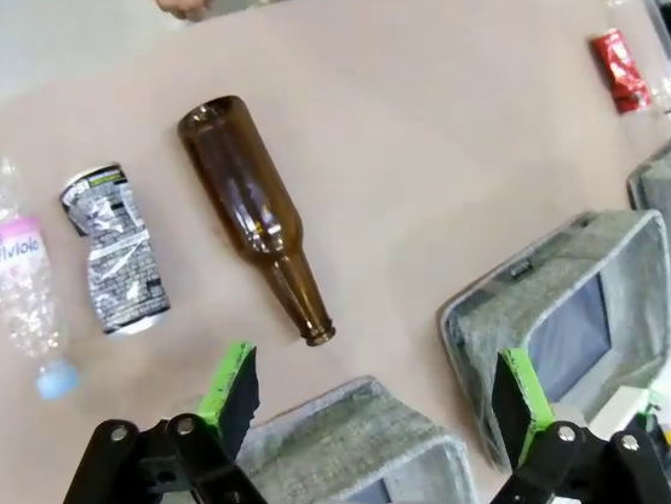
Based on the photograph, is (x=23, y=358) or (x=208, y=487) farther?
(x=23, y=358)

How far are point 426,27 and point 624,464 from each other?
1.429 ft

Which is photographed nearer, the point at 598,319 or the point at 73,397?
the point at 73,397

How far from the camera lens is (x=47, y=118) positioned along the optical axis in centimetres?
28.3

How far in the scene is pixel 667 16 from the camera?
177.2 centimetres

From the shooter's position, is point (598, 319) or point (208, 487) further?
point (598, 319)

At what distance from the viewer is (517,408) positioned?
4.35 inches

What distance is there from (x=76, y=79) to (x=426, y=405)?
42.6 cm

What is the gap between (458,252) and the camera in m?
0.42

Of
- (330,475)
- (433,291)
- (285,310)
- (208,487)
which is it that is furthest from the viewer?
(433,291)

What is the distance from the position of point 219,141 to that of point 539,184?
35.6 centimetres

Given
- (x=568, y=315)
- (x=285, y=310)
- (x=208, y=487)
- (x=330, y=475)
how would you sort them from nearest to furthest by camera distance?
(x=208, y=487)
(x=330, y=475)
(x=285, y=310)
(x=568, y=315)

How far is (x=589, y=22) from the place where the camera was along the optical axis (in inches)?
20.49

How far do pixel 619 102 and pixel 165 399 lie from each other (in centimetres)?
67.2

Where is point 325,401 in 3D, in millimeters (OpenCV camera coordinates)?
(-9, 128, 360)

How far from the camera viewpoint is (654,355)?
46.2 cm

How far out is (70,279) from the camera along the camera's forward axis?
0.959 ft

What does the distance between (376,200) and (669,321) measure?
41.0cm

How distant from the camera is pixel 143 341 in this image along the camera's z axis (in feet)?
1.03

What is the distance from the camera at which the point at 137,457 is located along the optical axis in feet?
0.31

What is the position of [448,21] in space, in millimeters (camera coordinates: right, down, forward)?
(121, -249, 419)

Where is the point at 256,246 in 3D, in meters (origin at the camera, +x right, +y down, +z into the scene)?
(-0.055, -0.004, 0.304)

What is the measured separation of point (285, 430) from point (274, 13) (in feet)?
1.18
